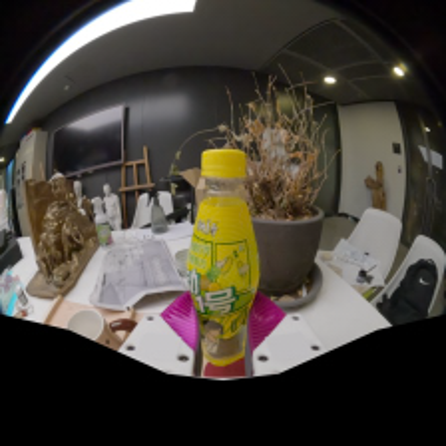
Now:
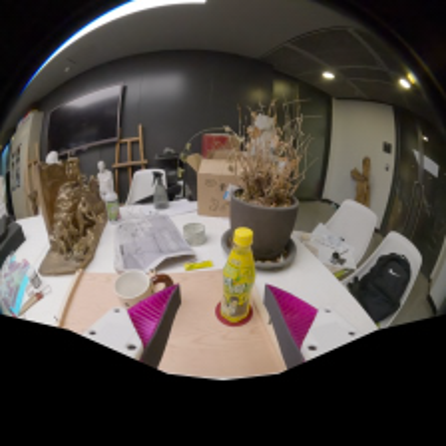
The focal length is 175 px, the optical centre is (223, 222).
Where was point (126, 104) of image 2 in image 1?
[129, 126]
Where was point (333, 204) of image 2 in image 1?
[350, 217]
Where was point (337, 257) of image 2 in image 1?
[364, 275]
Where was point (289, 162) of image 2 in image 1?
[305, 159]
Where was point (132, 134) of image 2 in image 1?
[137, 156]
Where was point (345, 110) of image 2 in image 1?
[351, 116]
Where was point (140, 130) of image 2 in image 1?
[145, 152]
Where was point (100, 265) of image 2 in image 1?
[79, 295]
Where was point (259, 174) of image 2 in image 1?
[265, 175]
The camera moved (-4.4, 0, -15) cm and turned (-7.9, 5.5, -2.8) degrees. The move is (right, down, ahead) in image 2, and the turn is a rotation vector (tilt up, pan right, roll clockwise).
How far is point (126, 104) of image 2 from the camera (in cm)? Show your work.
Same point in image 1: (129, 126)
Lens distortion: too large to triangulate
Depth by eye ≈ 169.2 cm
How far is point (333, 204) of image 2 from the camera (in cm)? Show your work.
Same point in image 1: (350, 217)
Lens distortion: too large to triangulate
Depth by eye ≈ 350.0 cm
